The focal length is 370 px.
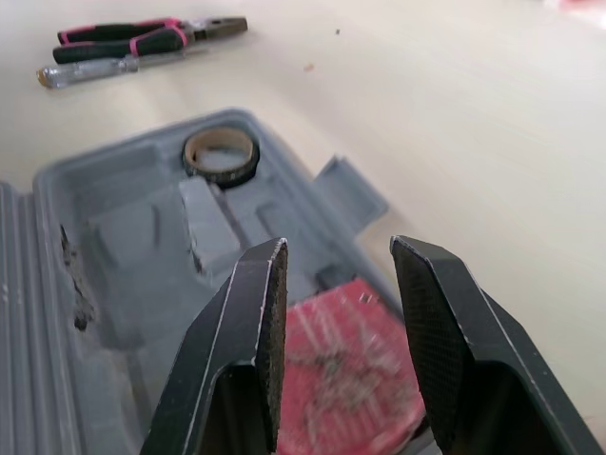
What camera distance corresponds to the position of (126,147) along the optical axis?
20.1 centimetres

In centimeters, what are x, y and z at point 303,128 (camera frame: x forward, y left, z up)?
(25.6, -0.1, 6.8)

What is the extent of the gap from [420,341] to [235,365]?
41mm

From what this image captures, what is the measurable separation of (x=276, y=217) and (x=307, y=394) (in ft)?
0.28

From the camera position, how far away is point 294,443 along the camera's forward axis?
116mm

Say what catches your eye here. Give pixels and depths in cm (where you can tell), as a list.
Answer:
- clear-handled screwdriver (105, 69)
- pliers (143, 38): 29.2 cm

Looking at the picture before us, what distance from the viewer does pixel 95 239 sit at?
0.575 ft

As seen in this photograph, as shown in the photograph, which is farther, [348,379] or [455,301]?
[348,379]

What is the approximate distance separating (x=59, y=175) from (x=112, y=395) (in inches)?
4.68

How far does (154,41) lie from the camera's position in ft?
0.96

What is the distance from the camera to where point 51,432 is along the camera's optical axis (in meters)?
0.11

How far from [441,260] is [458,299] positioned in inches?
0.46

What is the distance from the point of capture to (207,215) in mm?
177

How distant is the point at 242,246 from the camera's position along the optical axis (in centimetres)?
17.2

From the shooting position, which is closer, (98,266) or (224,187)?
(98,266)

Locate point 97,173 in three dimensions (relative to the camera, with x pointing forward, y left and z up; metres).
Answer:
(0.198, 0.109, 0.029)

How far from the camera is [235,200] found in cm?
19.1

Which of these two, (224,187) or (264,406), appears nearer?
(264,406)
